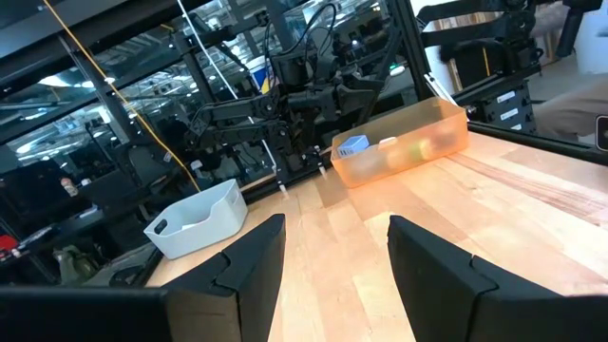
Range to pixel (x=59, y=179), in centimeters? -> Approximately 321.3cm.
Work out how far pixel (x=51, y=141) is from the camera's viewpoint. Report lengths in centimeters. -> Approximately 314.4cm.
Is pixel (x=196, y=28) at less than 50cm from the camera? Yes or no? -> No.
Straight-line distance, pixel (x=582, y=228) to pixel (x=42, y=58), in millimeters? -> Approximately 3611mm.
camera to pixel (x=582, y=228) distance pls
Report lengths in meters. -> Approximately 0.296m.
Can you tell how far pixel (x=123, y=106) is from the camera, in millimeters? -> Approximately 3107mm.
